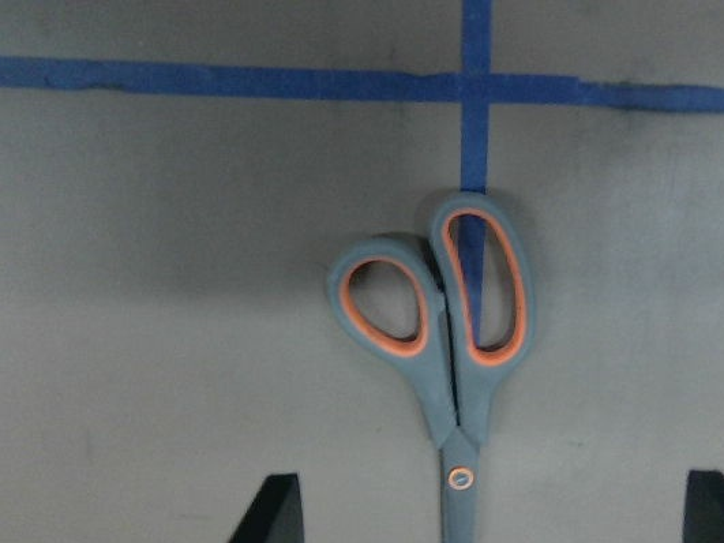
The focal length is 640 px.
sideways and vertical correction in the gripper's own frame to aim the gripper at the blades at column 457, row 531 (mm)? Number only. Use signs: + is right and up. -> -10, -87
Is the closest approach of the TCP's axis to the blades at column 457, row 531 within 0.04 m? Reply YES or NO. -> NO
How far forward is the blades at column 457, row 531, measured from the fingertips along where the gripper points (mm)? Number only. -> 128
